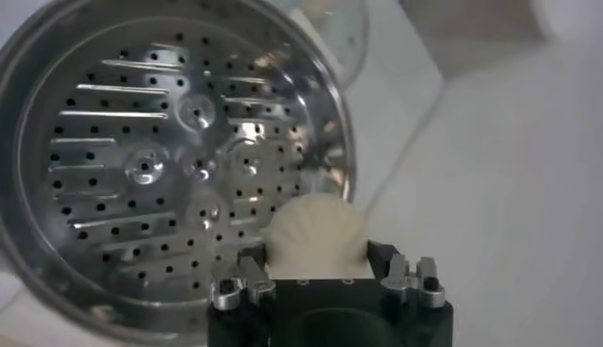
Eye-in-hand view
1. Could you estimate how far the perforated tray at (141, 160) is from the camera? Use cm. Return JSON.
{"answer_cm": 29.2}
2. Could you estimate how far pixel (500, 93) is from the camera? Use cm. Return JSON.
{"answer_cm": 60.6}
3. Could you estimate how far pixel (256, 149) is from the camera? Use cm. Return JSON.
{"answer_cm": 35.1}
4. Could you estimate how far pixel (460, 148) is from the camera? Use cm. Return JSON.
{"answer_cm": 58.1}
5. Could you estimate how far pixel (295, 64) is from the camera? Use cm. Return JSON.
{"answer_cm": 33.1}
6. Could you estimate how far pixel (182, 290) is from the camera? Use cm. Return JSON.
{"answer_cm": 31.4}
